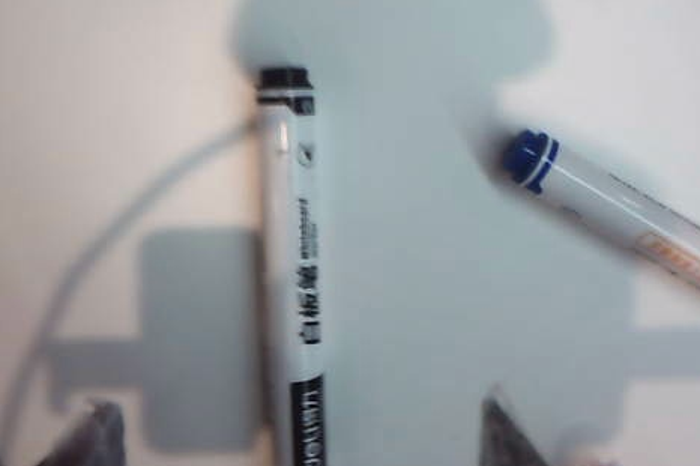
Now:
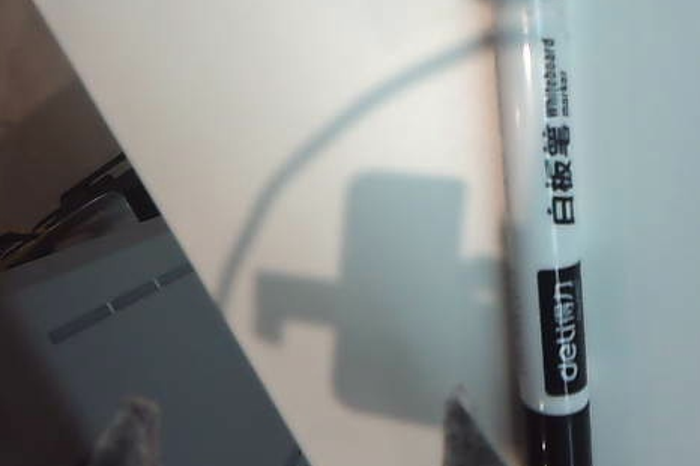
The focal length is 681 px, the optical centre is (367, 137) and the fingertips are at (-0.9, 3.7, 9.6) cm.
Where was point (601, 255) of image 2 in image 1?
[340, 365]
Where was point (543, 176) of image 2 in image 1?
[296, 306]
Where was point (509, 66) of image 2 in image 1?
[273, 216]
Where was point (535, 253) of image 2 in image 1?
[289, 367]
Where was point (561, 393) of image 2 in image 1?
out of view
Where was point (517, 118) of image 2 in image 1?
[278, 257]
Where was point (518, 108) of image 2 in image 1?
[279, 250]
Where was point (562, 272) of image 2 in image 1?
[310, 383]
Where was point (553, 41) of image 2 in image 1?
[307, 200]
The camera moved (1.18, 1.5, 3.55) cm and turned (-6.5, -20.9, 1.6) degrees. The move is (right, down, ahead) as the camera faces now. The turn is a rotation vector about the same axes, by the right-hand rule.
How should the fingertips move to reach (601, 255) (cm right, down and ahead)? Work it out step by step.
In image 1: (340, 365)
Lens distortion: small
Without the rotation = (340, 365) rotated by (6.5, 20.9, -1.6) degrees = (599, 288)
Parallax in y = 288 - 255 = 33 px
Pixels from centre = 288 - 137 = 151 px
Depth = (focal length * move down - pixels from centre * move ahead) / parallax = (681 * 1.5 - 151 * 3.55) / 33 = (1021.5 - 536.05) / 33 = 485.45 / 33 = 14.7 cm
Right of the camera = (x - centre x) * depth / focal length = (601 - 367) * 14.7 / 681 = 5.1 cm
Down from the camera = (y - centre y) * depth / focal length = (255 - 137) * 14.7 / 681 = 2.5 cm
From the fingertips = (right, down, depth) - fingertips = (5.1, 2.5, 14.7) - (-0.9, 3.7, 9.6) = (6.0, -1.2, 5.1) cm
Between the fingers? no
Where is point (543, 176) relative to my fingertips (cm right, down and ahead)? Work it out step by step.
In image 1: (296, 306)
Lens distortion: small
Without the rotation = (296, 306) rotated by (6.5, 20.9, -1.6) degrees = (552, 227)
Parallax in y = 227 - 176 = 51 px
Pixels from centre = 227 - 137 = 90 px
Depth = (focal length * move down - pixels from centre * move ahead) / parallax = (681 * 1.5 - 90 * 3.55) / 51 = (1021.5 - 319.5) / 51 = 702 / 51 = 13.8 cm
Right of the camera = (x - centre x) * depth / focal length = (543 - 367) * 13.8 / 681 = 3.6 cm
Down from the camera = (y - centre y) * depth / focal length = (176 - 137) * 13.8 / 681 = 0.8 cm
From the fingertips = (right, down, depth) - fingertips = (3.6, 0.8, 13.8) - (-0.9, 3.7, 9.6) = (4.5, -2.9, 4.2) cm
Between the fingers? no
